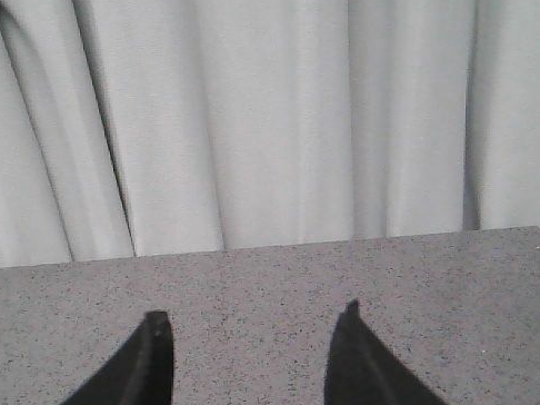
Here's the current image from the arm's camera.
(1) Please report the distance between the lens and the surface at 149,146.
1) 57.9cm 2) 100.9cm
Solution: 1)
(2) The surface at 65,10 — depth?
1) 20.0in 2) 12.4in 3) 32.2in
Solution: 1)
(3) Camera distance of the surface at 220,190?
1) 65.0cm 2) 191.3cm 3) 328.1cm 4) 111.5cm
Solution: 1)
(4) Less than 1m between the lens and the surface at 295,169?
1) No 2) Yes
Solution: 2)
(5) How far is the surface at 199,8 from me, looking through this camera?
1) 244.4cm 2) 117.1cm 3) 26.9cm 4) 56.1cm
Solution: 4)
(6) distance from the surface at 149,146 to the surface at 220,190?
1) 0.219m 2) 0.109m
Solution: 2)
